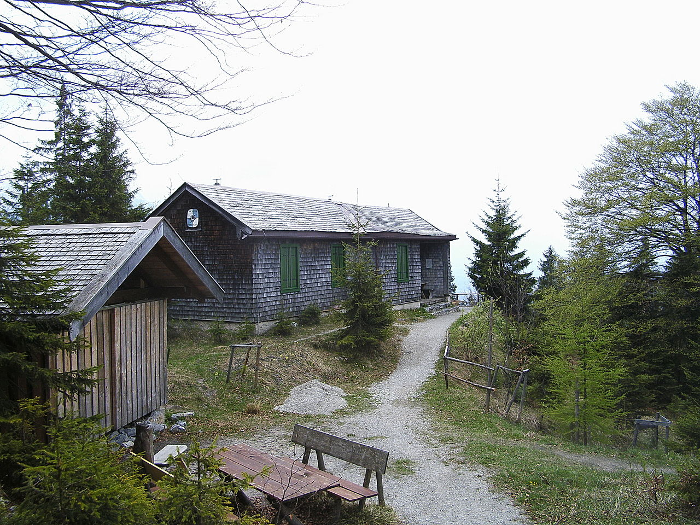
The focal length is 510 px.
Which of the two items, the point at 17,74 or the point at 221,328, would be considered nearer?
the point at 17,74

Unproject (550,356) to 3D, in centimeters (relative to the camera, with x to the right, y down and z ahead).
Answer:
(579, 270, 1466)

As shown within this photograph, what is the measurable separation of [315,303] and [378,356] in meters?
3.94

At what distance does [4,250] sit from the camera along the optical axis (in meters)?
4.38

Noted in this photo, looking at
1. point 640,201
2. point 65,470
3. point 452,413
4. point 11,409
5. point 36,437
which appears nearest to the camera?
point 65,470

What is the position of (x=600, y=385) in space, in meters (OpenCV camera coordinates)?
(6.29, 3.08, 12.77)

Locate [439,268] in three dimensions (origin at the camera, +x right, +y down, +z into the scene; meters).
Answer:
(4.94, 0.32, 27.91)

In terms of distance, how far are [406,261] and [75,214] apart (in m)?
13.9

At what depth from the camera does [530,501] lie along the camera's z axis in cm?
657

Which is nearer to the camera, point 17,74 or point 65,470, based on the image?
point 65,470

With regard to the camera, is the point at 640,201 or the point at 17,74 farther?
the point at 640,201

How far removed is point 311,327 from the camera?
17.6 metres

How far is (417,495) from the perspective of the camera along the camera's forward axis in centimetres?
679

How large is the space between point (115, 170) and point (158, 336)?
10.6 meters

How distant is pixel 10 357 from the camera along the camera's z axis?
4258mm

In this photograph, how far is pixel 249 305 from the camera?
16266 mm

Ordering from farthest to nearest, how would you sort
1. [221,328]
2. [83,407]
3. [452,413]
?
[221,328]
[452,413]
[83,407]

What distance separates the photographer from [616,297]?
20.1 m

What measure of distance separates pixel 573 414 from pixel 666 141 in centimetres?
1344

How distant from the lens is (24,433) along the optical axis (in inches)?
154

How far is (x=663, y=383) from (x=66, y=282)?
2102 cm

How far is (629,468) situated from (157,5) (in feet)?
32.3

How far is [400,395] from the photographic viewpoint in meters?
12.6
